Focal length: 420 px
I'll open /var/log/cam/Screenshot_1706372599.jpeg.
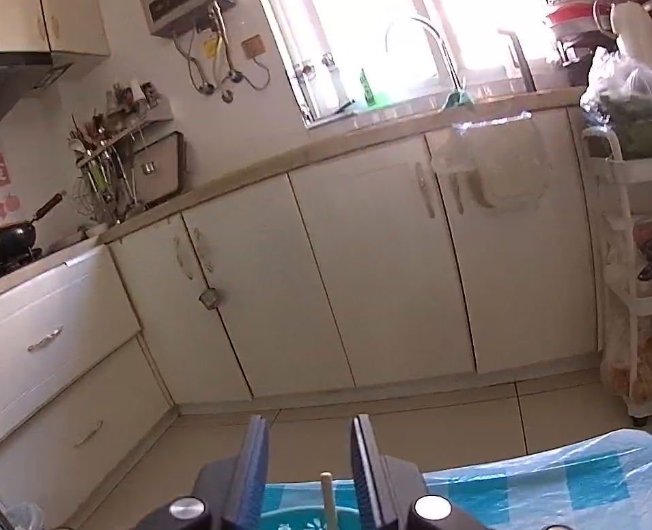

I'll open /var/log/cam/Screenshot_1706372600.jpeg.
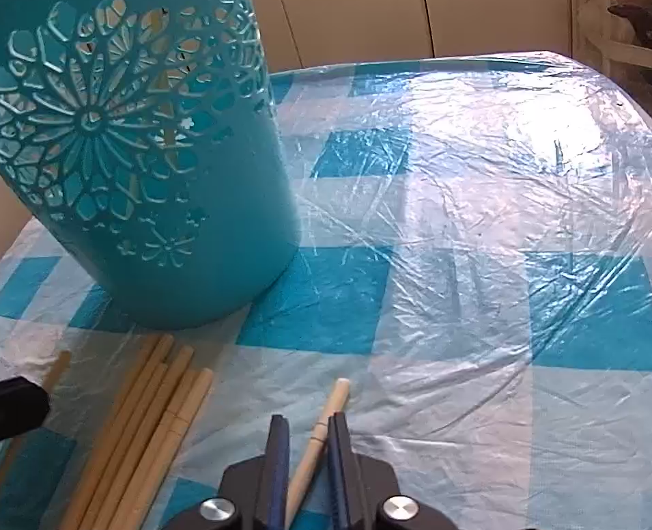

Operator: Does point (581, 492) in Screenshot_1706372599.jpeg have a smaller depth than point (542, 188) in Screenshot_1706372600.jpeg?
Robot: No
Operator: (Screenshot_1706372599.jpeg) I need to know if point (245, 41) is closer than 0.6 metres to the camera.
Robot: No
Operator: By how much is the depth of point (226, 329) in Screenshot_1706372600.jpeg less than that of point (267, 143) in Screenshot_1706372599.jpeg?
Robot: 1.5 metres
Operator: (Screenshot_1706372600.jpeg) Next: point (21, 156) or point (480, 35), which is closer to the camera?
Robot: Point (21, 156)
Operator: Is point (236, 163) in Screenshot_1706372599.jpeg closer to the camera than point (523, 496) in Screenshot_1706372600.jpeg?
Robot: No
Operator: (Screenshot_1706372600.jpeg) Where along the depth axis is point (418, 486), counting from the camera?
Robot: 0.1 metres
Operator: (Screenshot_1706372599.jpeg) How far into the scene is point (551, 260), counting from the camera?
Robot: 1.0 metres
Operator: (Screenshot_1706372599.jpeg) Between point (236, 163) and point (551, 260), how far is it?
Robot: 1.3 metres
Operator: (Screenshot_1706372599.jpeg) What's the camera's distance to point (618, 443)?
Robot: 0.3 metres
